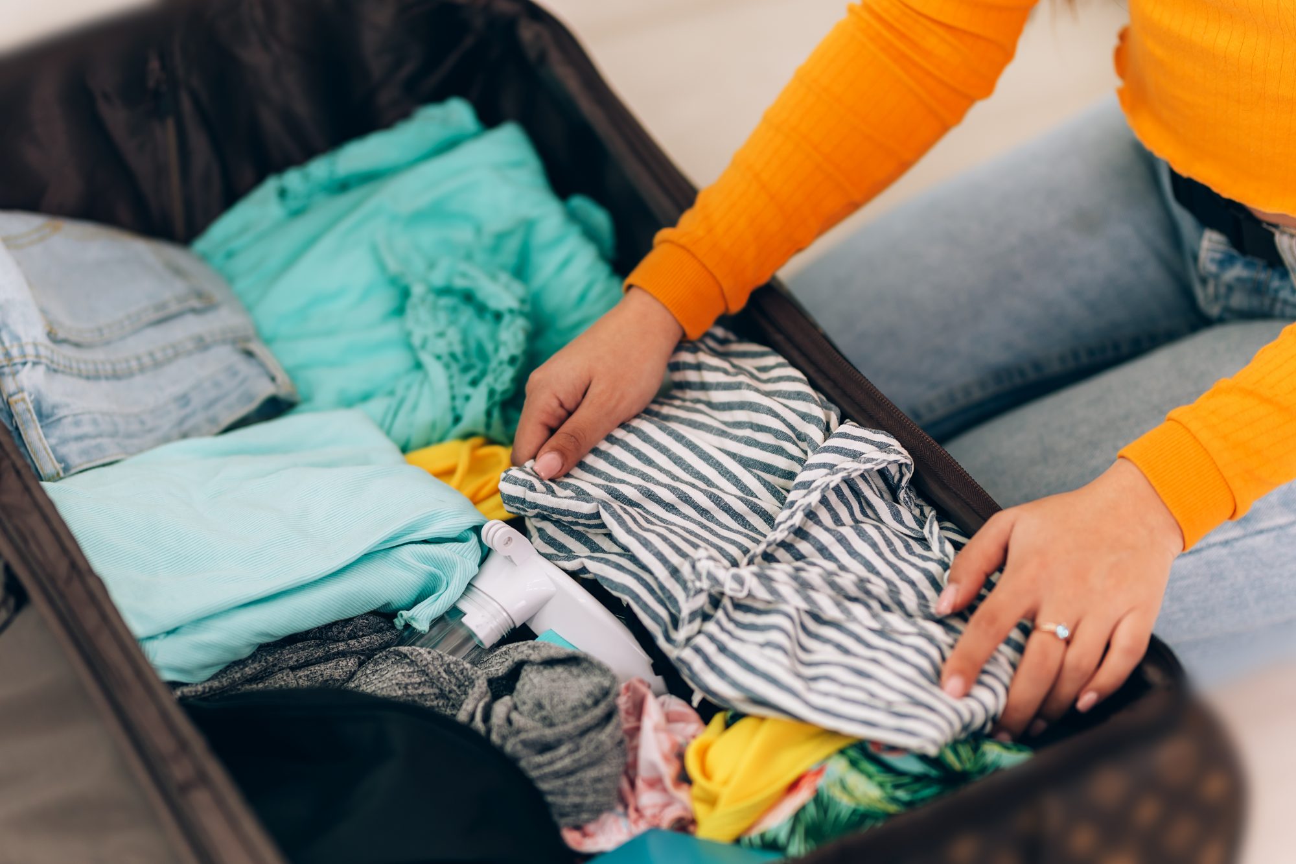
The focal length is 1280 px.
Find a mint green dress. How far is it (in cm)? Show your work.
Pixel: (418, 274)
Edge pixels: (193, 247), (613, 274)
Apparent size = √((613 - 193)² + (274 - 247)²) = 421 px
Real size ≈ 34.0 cm
Distance = focal length · real size / apparent size = 1280 · 34.0 / 421 = 103.4 cm
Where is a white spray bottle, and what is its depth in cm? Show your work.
Pixel: (534, 607)
Edge pixels: (464, 592), (663, 682)
Apparent size = √((663 - 464)² + (682 - 592)²) = 218 px
Real size ≈ 13.0 cm
Distance = focal length · real size / apparent size = 1280 · 13.0 / 218 = 76.3 cm
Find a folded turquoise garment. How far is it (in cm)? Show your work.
Pixel: (267, 536)
Edge pixels: (84, 548), (481, 520)
Apparent size = √((481 - 84)² + (548 - 520)²) = 398 px
Real size ≈ 24.1 cm
Distance = focal length · real size / apparent size = 1280 · 24.1 / 398 = 77.5 cm
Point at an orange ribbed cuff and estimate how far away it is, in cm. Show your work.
Pixel: (1183, 479)
Edge pixels: (1149, 432), (1215, 524)
Apparent size = √((1215 - 1149)² + (524 - 432)²) = 113 px
Real size ≈ 6.3 cm
Distance = focal length · real size / apparent size = 1280 · 6.3 / 113 = 71.4 cm
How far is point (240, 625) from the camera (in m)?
0.736
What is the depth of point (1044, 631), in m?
0.680
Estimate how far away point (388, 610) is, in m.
0.779
